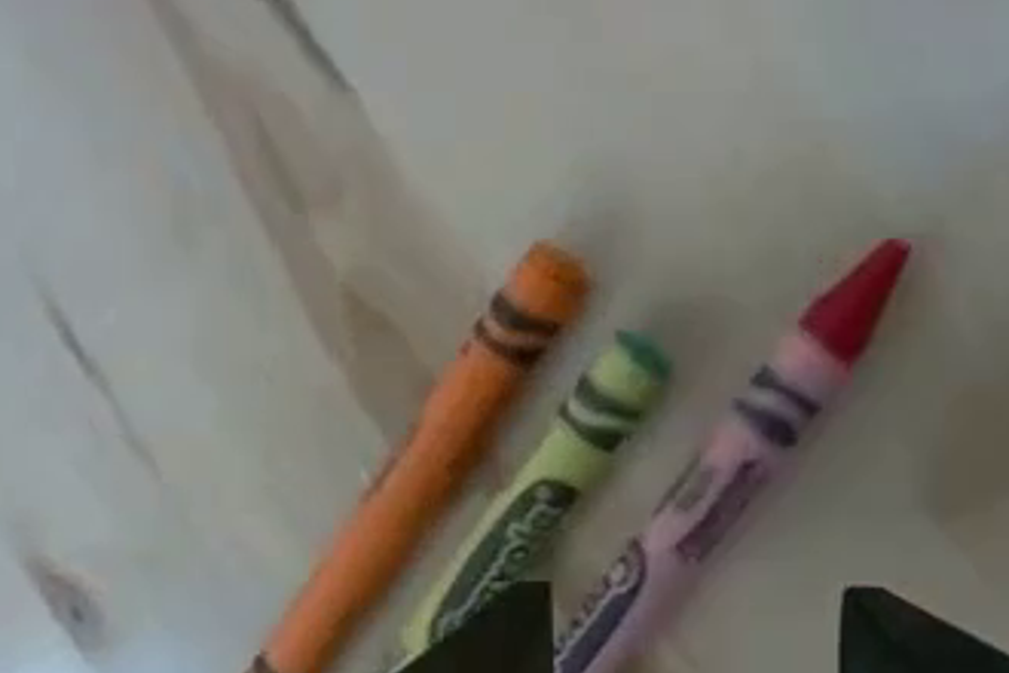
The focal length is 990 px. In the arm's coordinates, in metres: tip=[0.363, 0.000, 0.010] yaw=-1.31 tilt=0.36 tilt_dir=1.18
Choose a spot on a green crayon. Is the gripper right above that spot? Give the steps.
Green crayon: at (533, 497)
Where the gripper would land: (724, 596)
Error right in the picture ≈ -0.022 m
Error up in the picture ≈ 0.013 m
Picture right, in the arm's axes = (cos(yaw), sin(yaw)) = (cos(-1.31), sin(-1.31)) = (0.258, -0.966)
Picture up, in the arm's axes = (-sin(yaw), cos(yaw)) = (0.966, 0.258)
Move = error right · picture right + error up · picture up = -0.022 · (0.258, -0.966) + 0.013 · (0.966, 0.258) = (0.007, 0.025) m
New position = tip + move = (0.363, 0.000) + (0.007, 0.025) = (0.370, 0.025) m
Distance to move = √(0.007² + 0.025²) = 0.026 m
Lined up (within 0.02 m)? 0.026 ≥ 0.02, so no
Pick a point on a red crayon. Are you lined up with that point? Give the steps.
Red crayon: at (726, 472)
Where the gripper would land: (724, 596)
Error right in the picture ≈ 0.000 m
Error up in the picture ≈ 0.016 m
Picture right, in the arm's axes = (cos(yaw), sin(yaw)) = (cos(-1.31), sin(-1.31)) = (0.258, -0.966)
Picture up, in the arm's axes = (-sin(yaw), cos(yaw)) = (0.966, 0.258)
Move = error right · picture right + error up · picture up = 0.000 · (0.258, -0.966) + 0.016 · (0.966, 0.258) = (0.015, 0.004) m
New position = tip + move = (0.363, 0.000) + (0.015, 0.004) = (0.378, 0.004) m
Distance to move = √(0.015² + 0.004²) = 0.016 m
Lined up (within 0.02 m)? 0.016 < 0.02, so yes
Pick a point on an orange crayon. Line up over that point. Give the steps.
Orange crayon: at (395, 512)
Where the gripper would land: (724, 596)
Error right in the picture ≈ -0.041 m
Error up in the picture ≈ 0.010 m
Picture right, in the arm's axes = (cos(yaw), sin(yaw)) = (cos(-1.31), sin(-1.31)) = (0.258, -0.966)
Picture up, in the arm's axes = (-sin(yaw), cos(yaw)) = (0.966, 0.258)
Move = error right · picture right + error up · picture up = -0.041 · (0.258, -0.966) + 0.010 · (0.966, 0.258) = (-0.001, 0.042) m
New position = tip + move = (0.363, 0.000) + (-0.001, 0.042) = (0.362, 0.042) m
Distance to move = √((-0.001)² + 0.042²) = 0.042 m
Lined up before moving (within 0.02 m)? 0.042 ≥ 0.02, so no
